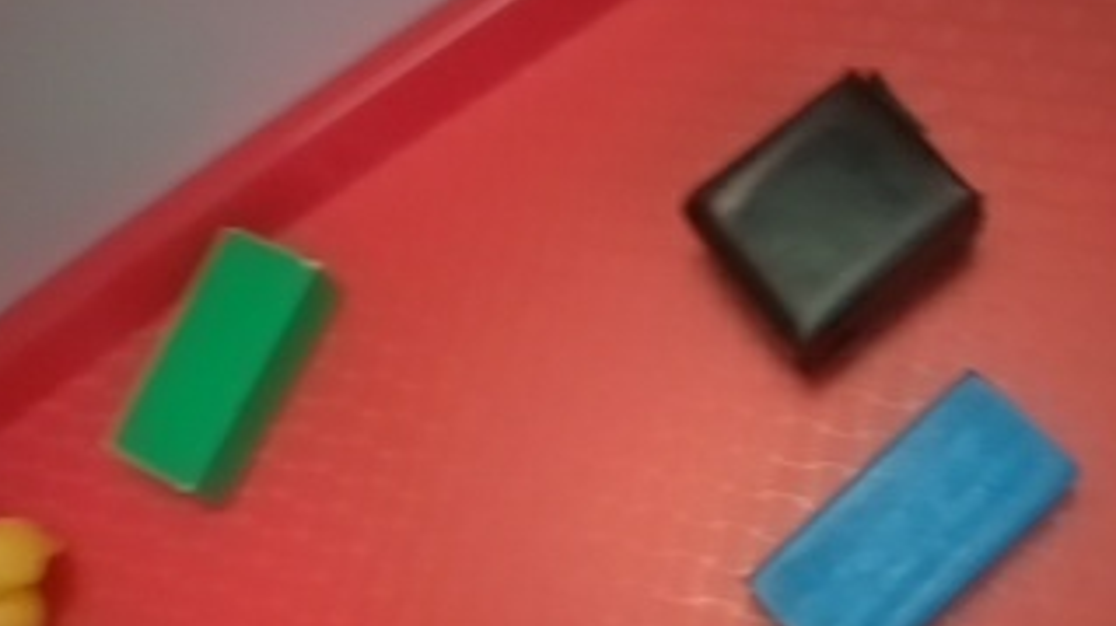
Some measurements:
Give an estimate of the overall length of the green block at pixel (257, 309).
around 0.059 meters

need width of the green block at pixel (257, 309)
around 0.030 meters

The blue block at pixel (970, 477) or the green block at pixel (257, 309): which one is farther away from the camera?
the green block

